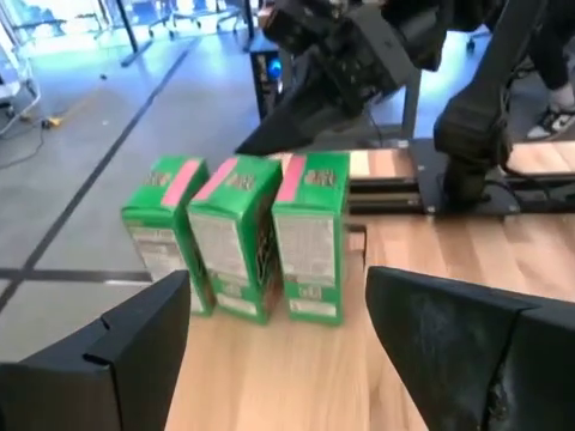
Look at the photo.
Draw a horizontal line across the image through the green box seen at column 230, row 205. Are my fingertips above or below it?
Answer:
below
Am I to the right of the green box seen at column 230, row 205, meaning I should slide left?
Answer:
yes
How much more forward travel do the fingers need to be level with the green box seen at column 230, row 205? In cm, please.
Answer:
approximately 14.8 cm
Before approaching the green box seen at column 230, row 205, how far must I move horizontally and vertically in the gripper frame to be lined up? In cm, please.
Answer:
left: 1.7 cm / down: 2.4 cm
